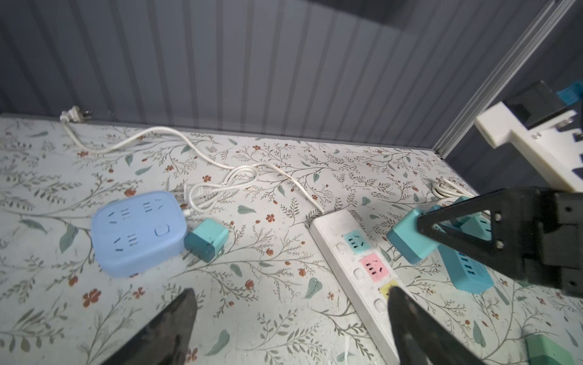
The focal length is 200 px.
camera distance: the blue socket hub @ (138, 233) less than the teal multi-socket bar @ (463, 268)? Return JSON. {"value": true}
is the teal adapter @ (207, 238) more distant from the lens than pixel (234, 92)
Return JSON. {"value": false}
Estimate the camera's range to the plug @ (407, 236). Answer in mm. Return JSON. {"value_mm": 226}
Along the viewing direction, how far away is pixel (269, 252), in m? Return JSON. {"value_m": 0.315}
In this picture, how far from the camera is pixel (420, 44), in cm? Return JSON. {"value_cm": 50.1}
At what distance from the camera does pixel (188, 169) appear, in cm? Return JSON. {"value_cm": 39.3}
